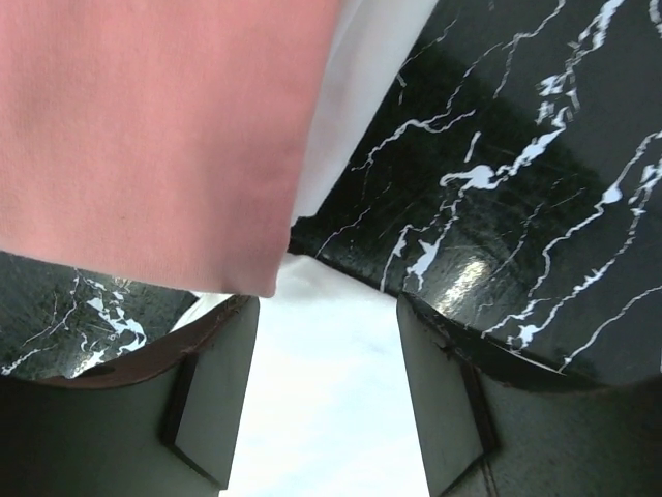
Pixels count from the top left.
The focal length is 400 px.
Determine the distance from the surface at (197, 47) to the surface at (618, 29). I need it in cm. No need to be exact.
14 centimetres
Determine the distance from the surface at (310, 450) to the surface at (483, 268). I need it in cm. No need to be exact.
13 centimetres
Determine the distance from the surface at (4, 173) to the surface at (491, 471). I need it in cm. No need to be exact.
12 centimetres
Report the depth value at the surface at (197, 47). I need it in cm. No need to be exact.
8 centimetres
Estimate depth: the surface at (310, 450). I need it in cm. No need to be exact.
21 centimetres
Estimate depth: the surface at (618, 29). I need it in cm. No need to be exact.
14 centimetres
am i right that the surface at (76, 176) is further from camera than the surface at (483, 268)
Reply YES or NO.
NO
